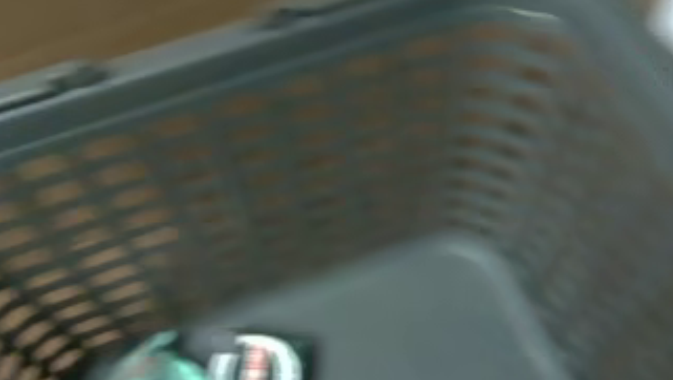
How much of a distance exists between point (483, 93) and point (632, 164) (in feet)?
0.33

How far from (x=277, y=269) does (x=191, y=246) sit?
3.10 inches

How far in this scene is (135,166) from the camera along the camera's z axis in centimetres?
38.0

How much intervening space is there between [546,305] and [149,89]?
0.31 meters

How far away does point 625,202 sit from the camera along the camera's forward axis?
0.36 metres

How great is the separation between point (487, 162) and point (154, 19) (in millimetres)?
243

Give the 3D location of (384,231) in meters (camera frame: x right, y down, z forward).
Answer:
(0.036, 0.032, 0.513)

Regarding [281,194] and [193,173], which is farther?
[281,194]

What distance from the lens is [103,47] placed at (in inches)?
18.17

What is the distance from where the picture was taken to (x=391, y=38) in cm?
37.1

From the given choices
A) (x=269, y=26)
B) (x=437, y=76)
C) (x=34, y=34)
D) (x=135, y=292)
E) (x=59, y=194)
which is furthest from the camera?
(x=135, y=292)

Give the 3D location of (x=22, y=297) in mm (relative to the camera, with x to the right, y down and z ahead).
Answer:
(-196, 67, 427)

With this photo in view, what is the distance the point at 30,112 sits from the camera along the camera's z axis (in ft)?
1.09

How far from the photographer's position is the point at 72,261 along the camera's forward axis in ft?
1.37

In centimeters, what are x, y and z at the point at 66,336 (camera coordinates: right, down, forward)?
(-18.8, 10.2, 47.5)

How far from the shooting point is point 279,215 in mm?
455

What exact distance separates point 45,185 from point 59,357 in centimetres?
17.1

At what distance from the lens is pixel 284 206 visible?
45.1cm

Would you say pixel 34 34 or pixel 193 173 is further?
pixel 34 34

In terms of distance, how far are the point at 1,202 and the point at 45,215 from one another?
25mm

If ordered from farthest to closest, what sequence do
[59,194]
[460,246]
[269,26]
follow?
[460,246]
[59,194]
[269,26]

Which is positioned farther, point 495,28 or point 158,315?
point 158,315

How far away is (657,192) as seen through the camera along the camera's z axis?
335 mm
